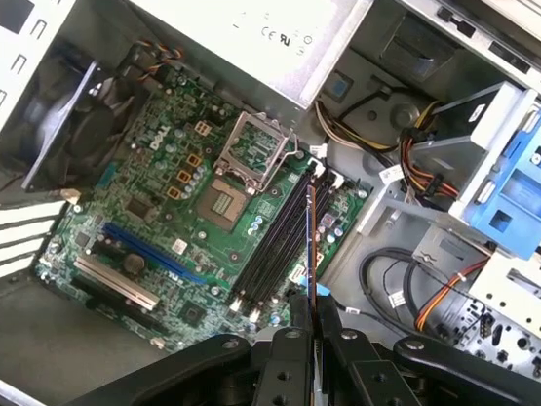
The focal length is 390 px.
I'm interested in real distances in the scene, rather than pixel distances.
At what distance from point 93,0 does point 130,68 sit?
0.277 feet

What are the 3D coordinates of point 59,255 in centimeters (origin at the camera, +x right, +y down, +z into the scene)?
(-20.7, 5.2, 38.5)

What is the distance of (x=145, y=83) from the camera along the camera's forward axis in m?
0.339

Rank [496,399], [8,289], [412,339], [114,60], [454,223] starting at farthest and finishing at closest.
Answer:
[8,289] → [114,60] → [454,223] → [412,339] → [496,399]

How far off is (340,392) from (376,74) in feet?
1.101

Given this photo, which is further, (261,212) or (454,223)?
(261,212)

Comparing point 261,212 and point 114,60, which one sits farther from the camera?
point 261,212

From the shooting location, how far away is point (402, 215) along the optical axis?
0.387m

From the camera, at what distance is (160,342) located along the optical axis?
0.387m

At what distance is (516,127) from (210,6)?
7.59 inches

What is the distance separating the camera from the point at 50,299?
1.228 feet

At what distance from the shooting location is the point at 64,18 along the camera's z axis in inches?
8.33

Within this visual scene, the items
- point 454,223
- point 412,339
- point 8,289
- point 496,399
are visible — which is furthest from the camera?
point 8,289

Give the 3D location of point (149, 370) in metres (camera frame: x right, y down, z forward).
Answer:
(-0.030, 0.042, 0.097)

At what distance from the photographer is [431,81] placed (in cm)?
31.8

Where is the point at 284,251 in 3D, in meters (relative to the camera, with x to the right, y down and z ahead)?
(0.013, 0.047, 0.373)

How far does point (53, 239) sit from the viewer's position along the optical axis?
38.5 cm

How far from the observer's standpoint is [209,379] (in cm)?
10.0

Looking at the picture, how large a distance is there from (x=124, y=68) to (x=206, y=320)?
9.57 inches

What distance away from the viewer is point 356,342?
11.4cm

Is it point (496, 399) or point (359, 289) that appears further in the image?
point (359, 289)

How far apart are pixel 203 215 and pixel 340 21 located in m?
0.221

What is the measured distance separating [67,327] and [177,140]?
19.8cm
